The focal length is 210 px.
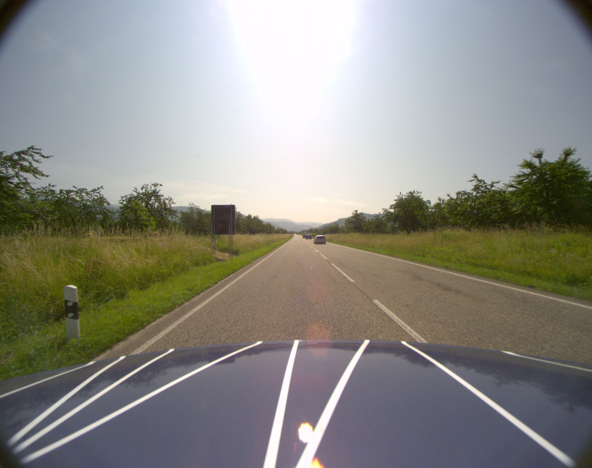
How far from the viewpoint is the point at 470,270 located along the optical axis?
8.51 metres

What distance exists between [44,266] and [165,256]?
11.2ft

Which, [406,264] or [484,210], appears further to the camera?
[484,210]

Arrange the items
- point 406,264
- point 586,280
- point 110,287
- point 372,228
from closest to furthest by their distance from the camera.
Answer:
point 110,287
point 586,280
point 406,264
point 372,228

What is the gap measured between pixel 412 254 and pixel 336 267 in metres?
7.52

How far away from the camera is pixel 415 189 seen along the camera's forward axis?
160 ft

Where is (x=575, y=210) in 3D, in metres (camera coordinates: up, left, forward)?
(1.75, -18.75, 13.99)

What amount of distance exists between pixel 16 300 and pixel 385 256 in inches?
604

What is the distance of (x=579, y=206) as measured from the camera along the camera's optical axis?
14.2m

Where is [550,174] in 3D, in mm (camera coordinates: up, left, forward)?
(4506, -18641, 15291)

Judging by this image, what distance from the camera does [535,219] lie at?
55.2ft

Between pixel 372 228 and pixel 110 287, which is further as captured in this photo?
pixel 372 228

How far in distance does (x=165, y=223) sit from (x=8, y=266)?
77.1ft

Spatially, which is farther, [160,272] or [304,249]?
[304,249]

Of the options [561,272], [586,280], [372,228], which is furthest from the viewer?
[372,228]

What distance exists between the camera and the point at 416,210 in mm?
33793

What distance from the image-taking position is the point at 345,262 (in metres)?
11.7

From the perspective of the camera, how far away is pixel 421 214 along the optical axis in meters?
29.5

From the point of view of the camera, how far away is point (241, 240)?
20290 millimetres

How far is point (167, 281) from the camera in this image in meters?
7.43

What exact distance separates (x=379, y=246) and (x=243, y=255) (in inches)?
527

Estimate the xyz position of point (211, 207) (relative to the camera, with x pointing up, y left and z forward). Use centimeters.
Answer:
(205, 602, 1463)

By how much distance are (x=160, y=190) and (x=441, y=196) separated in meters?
43.7
